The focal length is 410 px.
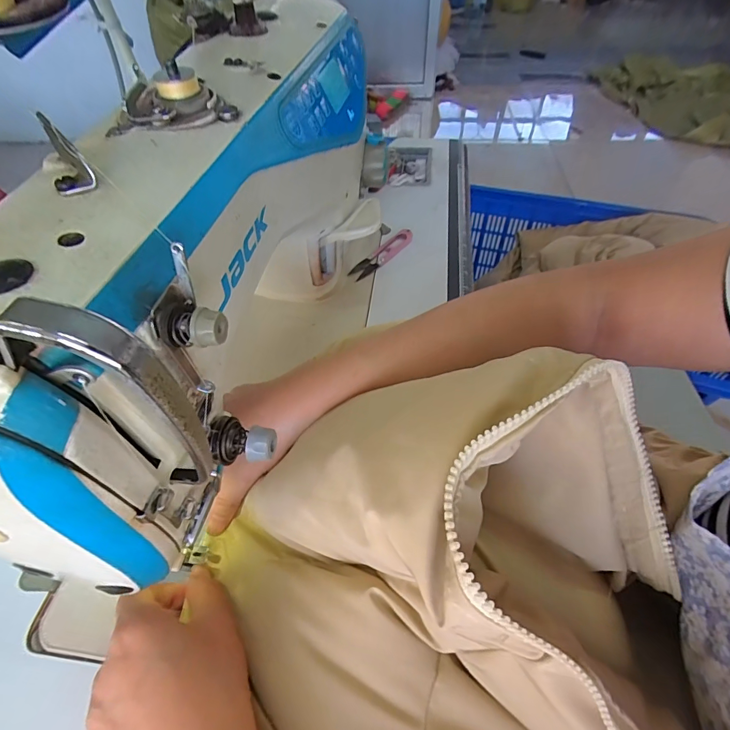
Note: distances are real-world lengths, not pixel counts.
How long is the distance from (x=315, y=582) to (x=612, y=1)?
2914mm

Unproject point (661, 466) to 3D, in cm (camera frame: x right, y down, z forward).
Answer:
(20.4, 7.0, 28.2)

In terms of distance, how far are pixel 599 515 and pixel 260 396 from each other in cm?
20.9

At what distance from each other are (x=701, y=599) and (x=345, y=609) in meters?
0.188

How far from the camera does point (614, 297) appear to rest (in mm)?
262

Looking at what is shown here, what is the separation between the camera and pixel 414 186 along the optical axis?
0.580 meters

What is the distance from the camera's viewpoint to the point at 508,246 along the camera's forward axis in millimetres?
1212

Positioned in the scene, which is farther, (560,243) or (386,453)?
(560,243)

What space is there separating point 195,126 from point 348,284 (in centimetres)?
26.5

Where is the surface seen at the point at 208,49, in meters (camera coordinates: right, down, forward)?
(-0.115, -0.231, 0.300)

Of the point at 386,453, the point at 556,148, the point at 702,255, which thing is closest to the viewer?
the point at 386,453

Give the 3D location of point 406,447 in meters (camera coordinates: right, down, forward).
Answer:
(0.019, 0.039, 0.190)

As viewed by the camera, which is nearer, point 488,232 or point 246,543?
point 246,543

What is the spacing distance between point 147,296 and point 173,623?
17.6 centimetres

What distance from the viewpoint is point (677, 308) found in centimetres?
23.8

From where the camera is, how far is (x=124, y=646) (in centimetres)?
20.0

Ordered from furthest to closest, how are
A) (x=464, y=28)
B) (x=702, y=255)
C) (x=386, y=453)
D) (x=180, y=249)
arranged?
(x=464, y=28) → (x=702, y=255) → (x=386, y=453) → (x=180, y=249)

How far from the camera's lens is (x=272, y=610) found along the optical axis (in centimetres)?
22.6

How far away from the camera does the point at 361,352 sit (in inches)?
10.80

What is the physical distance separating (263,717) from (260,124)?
1.006 feet

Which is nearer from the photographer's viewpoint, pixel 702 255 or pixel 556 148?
pixel 702 255

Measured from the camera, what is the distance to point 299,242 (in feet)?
1.205

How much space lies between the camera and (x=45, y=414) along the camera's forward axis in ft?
0.386
